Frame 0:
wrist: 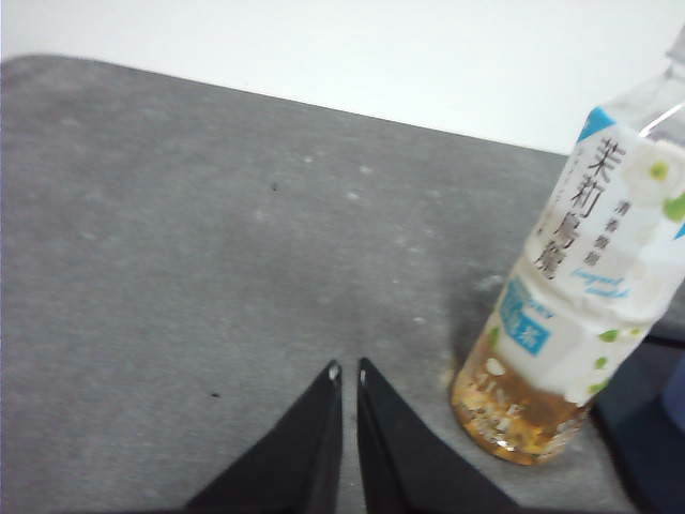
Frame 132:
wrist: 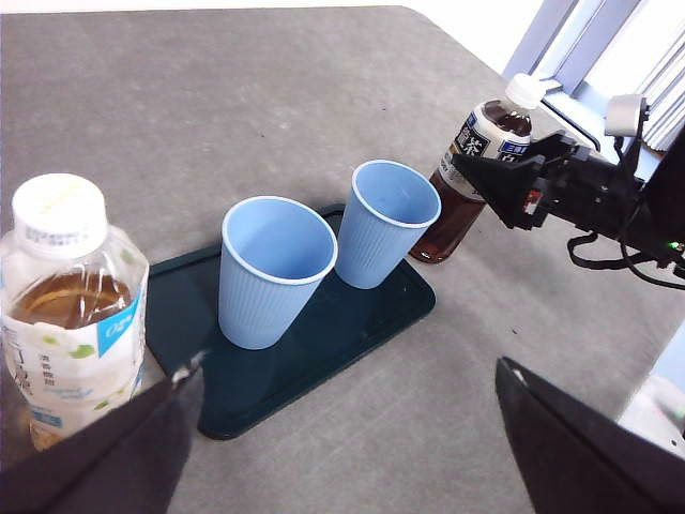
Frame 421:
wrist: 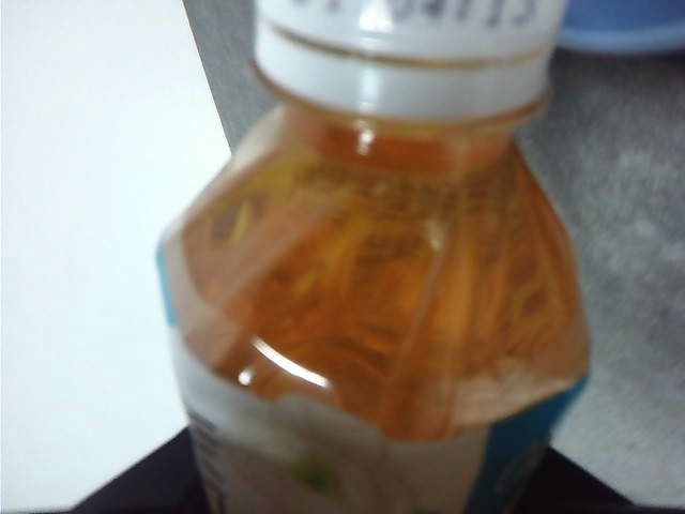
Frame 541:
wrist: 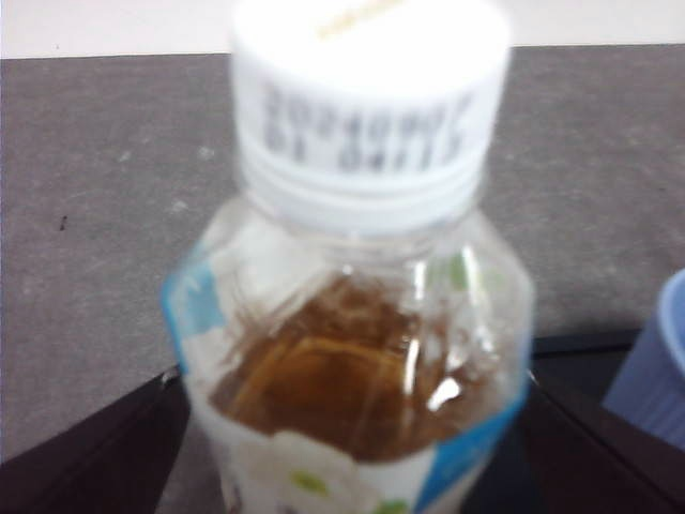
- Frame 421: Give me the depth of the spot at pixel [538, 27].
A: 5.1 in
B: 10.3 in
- B
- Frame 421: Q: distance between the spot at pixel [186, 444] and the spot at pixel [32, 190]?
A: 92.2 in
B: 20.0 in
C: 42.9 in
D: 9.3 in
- B
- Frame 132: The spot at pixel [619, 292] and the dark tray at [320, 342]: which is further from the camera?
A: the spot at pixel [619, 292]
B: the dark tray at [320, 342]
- A
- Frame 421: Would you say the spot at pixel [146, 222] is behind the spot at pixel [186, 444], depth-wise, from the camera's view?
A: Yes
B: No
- A
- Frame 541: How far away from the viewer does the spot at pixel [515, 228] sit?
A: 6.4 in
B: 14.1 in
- B
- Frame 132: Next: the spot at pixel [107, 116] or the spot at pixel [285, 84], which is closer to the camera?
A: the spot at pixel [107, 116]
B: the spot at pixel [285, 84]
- A
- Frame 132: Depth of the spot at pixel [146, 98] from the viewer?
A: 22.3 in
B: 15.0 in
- A
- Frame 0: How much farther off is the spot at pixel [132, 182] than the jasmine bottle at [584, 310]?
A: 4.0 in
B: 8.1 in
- B
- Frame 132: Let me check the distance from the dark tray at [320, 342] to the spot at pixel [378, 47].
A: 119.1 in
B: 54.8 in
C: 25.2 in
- C
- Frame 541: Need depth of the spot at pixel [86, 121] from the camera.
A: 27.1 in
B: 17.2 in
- B
